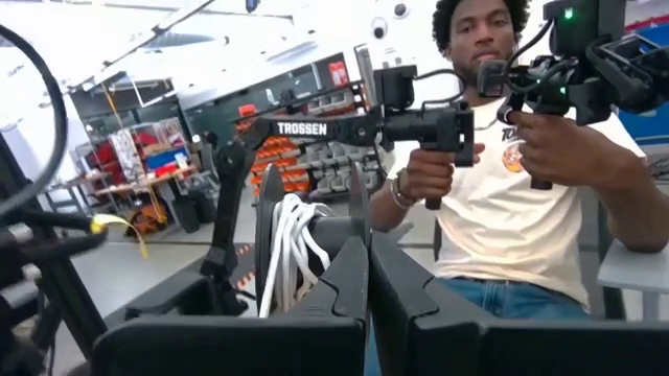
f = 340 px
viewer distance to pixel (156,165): 459.1 centimeters.
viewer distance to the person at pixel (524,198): 74.7 centimeters.
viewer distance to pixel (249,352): 3.5 centimeters.
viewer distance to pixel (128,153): 474.7 centimeters.
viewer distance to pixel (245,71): 515.0 centimeters.
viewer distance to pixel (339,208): 366.2 centimeters.
